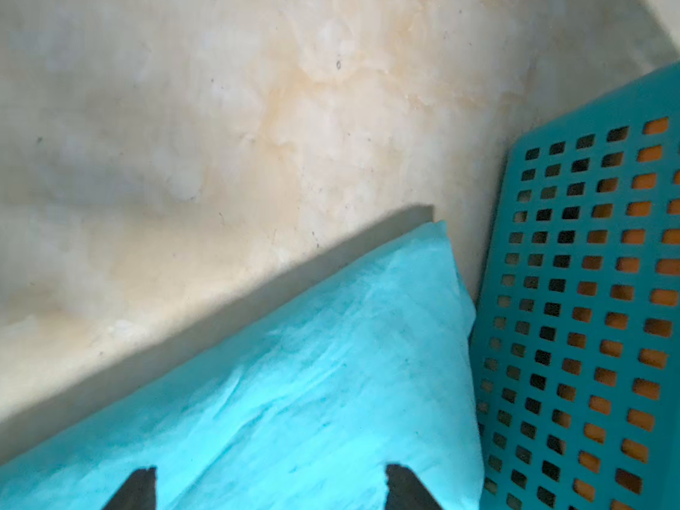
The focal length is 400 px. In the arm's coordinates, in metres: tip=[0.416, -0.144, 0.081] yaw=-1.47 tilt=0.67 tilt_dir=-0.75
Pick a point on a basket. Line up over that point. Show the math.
Basket: pixel (607, 310)
Where the gripper would land: (209, 407)
Offset right in the image ≈ 0.148 m
Offset up in the image ≈ 0.026 m
Image right, in the arm's axes = (cos(yaw), sin(yaw)) = (cos(-1.47), sin(-1.47)) = (0.101, -0.995)
Image up, in the arm's axes = (-sin(yaw), cos(yaw)) = (0.995, 0.101)
Move = offset right · image right + offset up · image up = 0.148 · (0.101, -0.995) + 0.026 · (0.995, 0.101) = (0.041, -0.145) m
New position = tip + move = (0.416, -0.144) + (0.041, -0.145) = (0.457, -0.289) m
Distance to move = √(0.041² + (-0.145)²) = 0.151 m
Lined up already (within 0.02 m)? 0.151 ≥ 0.02, so no
